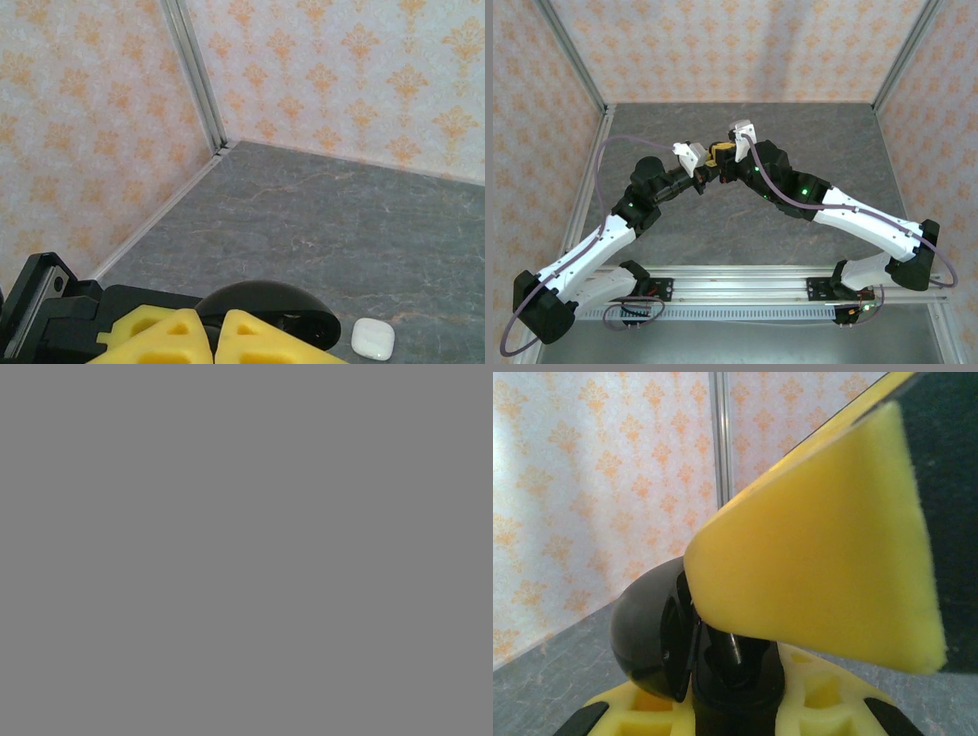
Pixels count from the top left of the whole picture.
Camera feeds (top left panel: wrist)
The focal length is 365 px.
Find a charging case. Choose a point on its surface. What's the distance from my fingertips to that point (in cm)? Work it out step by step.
Where the fingertips would meet: pixel (218, 331), depth ≈ 9.3 cm
Charging case: pixel (373, 339), depth ≈ 42.1 cm
Forward = object depth − fingertip depth = 42.1 − 9.3 = 32.8 cm
Right of the fingertips ≈ 18.2 cm
Down from the fingertips ≈ 13.4 cm
Distance = √(forward² + right² + down²) = √(32.8² + 18.2² + 13.4²) = 39.8 cm
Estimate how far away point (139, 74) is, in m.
0.716
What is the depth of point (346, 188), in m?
0.645
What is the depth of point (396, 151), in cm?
63.8
